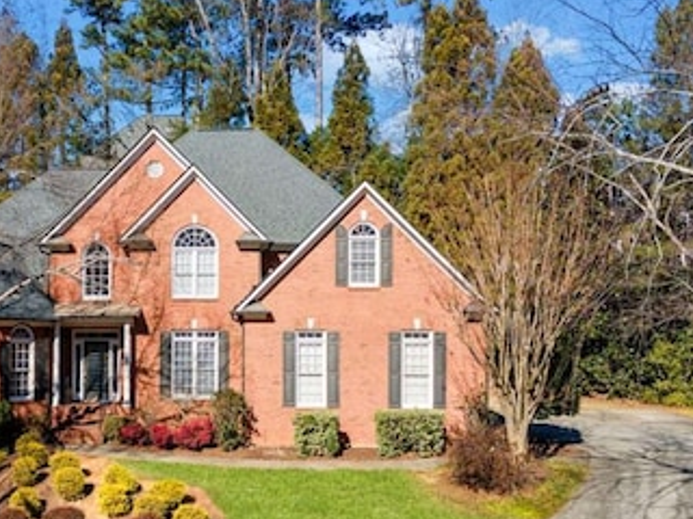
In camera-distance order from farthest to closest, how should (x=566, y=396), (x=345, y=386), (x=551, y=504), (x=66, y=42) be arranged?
(x=66, y=42)
(x=566, y=396)
(x=345, y=386)
(x=551, y=504)

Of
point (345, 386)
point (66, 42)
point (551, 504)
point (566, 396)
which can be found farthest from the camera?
point (66, 42)

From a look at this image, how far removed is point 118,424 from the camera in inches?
938

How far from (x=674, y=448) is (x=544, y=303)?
272 inches

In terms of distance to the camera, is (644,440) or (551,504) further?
(644,440)

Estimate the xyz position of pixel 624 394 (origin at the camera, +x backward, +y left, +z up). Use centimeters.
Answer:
(-3404, -989, -493)

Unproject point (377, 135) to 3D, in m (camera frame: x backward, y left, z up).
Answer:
(-45.19, -1.41, 5.98)

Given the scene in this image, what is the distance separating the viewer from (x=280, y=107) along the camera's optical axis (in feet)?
137

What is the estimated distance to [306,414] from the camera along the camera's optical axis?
23.1 m

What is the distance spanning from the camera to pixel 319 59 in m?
52.5

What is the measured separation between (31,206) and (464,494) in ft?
53.8

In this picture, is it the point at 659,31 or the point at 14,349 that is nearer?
the point at 659,31

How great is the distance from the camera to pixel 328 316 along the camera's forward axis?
23.7 m

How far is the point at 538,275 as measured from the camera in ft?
66.6

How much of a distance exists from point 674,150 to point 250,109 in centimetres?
3962

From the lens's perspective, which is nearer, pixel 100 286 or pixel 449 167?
pixel 100 286

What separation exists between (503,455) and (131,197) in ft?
42.3

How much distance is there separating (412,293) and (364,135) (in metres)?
18.6

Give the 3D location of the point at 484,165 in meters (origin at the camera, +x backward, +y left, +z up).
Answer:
(-31.99, -4.55, 3.14)

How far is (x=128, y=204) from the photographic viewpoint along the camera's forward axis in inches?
1016

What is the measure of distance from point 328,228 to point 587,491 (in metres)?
8.91

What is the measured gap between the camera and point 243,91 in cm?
5252

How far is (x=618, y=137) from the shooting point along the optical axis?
1556cm
